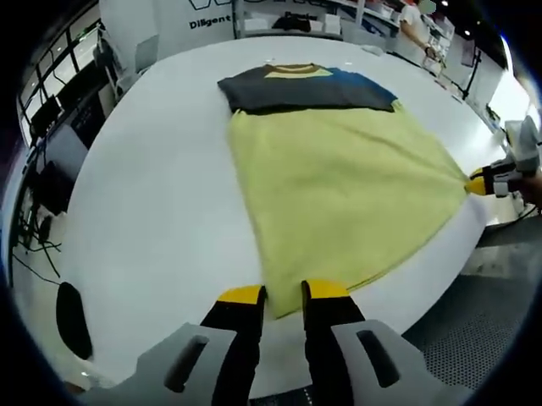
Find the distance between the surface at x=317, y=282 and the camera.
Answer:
10.0 centimetres
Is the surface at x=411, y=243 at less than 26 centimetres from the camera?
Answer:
yes
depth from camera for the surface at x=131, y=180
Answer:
16.9 centimetres
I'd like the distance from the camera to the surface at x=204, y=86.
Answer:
28.4 centimetres
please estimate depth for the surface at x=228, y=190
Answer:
16.1 centimetres
